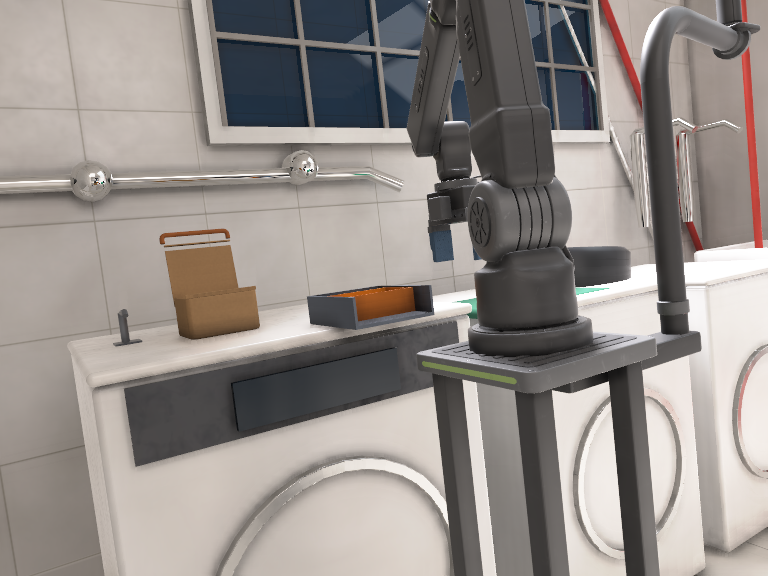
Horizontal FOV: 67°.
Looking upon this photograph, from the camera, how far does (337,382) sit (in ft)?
3.406

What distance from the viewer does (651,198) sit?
722 mm

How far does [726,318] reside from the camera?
1748mm

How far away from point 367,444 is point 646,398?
0.866 m

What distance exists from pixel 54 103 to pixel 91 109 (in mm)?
88

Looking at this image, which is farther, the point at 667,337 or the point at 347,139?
the point at 347,139

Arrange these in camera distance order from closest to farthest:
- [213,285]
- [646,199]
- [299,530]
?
[299,530] → [213,285] → [646,199]

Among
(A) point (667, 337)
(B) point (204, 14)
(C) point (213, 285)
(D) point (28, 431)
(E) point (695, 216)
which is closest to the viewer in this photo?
(A) point (667, 337)

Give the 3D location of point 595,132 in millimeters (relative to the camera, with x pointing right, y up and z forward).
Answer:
(937, 689, 2566)

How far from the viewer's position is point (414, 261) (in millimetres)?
2118

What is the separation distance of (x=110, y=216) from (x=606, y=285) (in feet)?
4.572

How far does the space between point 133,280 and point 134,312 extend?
90 mm

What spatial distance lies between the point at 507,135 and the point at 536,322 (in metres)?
0.191

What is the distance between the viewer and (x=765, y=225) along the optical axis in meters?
2.786

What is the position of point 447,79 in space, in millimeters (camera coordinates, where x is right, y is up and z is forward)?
(87, 287, 797)

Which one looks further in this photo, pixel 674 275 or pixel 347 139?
pixel 347 139

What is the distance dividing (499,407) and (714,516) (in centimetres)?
87.1

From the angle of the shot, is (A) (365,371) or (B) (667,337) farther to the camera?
(A) (365,371)

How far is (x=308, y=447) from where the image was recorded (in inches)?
40.40

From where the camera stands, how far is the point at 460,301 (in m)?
1.620

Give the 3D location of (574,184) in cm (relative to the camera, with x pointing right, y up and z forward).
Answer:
(84.0, 45.6, 255.4)

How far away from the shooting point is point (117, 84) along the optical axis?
1.610m

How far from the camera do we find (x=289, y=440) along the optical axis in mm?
1008
